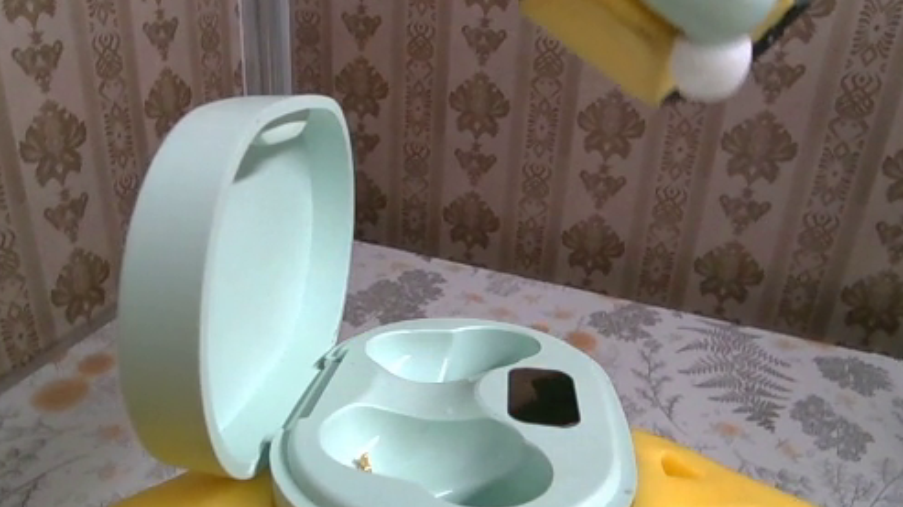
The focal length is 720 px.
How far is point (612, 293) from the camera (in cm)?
79.0
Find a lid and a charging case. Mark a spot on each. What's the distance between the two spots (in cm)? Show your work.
Lid: pixel (240, 229), depth ≈ 8.8 cm
Charging case: pixel (449, 458), depth ≈ 8.0 cm
Difference across the image ≈ 3.6 cm
Depth difference = 8.8 - 8.0 = 0.8 cm
Total distance = sqrt(difference across the image^2 + depth difference^2) = sqrt(3.6^2 + 0.8^2) = 3.7 cm
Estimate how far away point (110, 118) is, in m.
0.649
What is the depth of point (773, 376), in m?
0.609
